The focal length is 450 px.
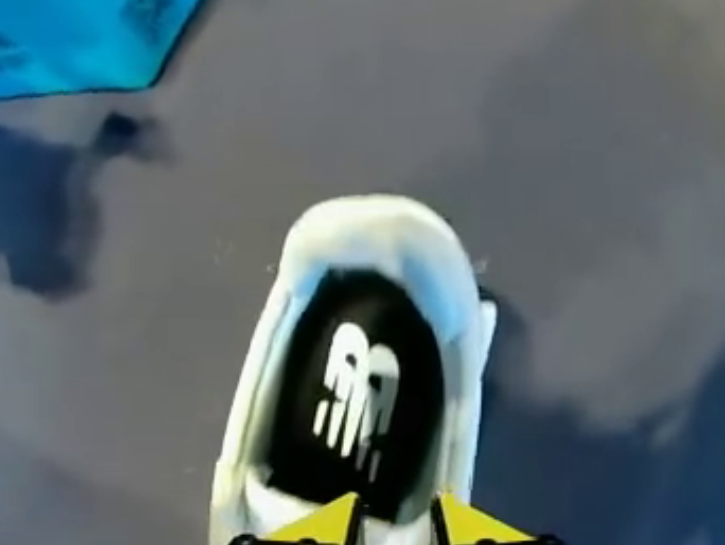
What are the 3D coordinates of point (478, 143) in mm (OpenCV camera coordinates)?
(58, -68, 220)

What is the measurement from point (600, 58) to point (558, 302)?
0.515 ft

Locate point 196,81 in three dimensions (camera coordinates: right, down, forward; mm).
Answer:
(-103, -119, 245)

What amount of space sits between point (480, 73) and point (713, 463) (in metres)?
0.260

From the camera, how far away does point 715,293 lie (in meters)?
0.194

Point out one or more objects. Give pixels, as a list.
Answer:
- black insole [367, 387]

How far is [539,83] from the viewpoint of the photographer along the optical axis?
0.731ft

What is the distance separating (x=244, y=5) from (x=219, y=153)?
0.113 metres

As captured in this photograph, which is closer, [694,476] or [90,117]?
[694,476]

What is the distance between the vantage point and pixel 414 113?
226 millimetres

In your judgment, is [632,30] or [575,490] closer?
[575,490]

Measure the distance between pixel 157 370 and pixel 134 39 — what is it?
7.51 inches

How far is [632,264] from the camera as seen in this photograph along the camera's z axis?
20.2cm

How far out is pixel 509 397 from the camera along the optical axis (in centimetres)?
19.9

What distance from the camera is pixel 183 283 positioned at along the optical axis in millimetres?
224

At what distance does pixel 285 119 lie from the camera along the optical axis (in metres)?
0.233

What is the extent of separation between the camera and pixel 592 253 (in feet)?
0.674

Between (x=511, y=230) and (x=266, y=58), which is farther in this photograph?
(x=266, y=58)
